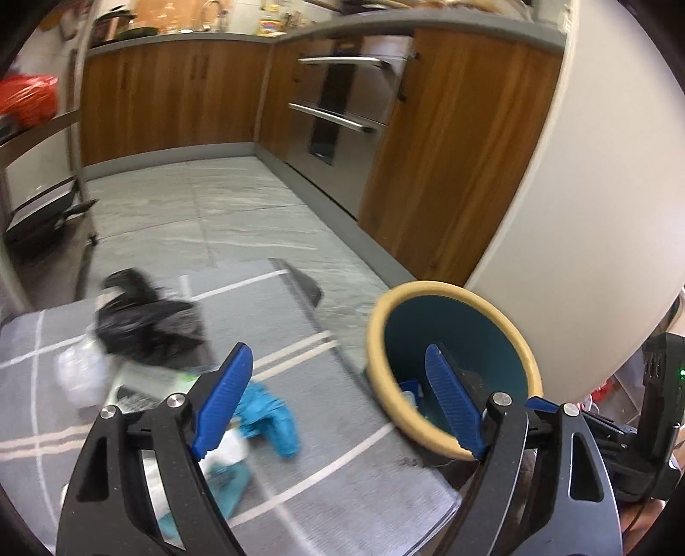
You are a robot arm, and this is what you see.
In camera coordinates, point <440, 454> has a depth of 0.211 m.
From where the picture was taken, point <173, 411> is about 0.062 m away.
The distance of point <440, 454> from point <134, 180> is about 1.554 m.
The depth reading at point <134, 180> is 0.978 m.
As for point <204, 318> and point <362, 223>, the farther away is point <362, 223>.
